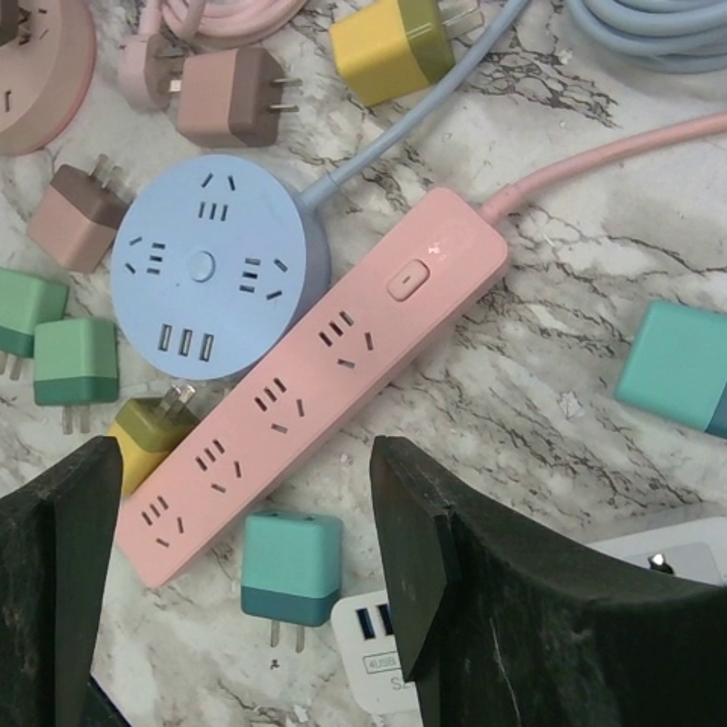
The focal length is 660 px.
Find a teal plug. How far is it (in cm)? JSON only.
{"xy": [293, 541], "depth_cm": 29.1}
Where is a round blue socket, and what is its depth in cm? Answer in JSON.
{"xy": [221, 256], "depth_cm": 30.8}
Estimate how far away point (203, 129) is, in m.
0.321
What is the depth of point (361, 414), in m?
0.307
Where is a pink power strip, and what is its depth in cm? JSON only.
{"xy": [435, 264], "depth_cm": 26.8}
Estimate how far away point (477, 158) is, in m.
0.289
